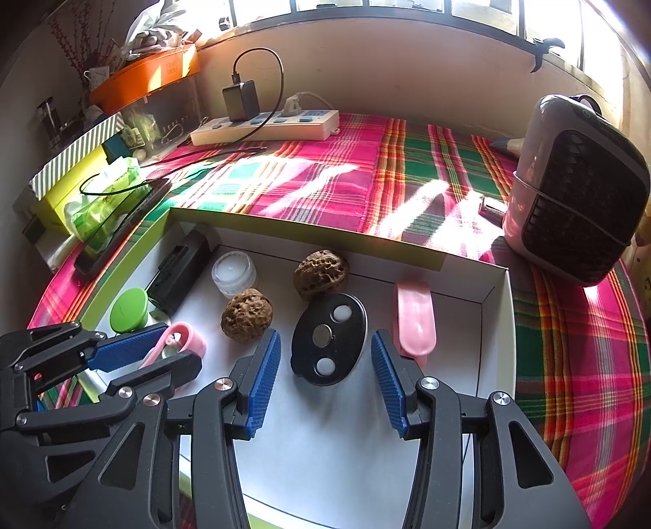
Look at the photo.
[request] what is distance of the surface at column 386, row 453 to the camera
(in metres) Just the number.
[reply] 0.092
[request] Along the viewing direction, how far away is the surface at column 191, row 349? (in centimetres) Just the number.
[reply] 11.8
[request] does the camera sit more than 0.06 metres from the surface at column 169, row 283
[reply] Yes.
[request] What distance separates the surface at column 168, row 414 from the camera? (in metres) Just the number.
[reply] 0.061
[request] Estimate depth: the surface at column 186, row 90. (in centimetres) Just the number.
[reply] 37.8
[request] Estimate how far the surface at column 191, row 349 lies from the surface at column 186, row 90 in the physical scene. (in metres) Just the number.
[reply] 0.564
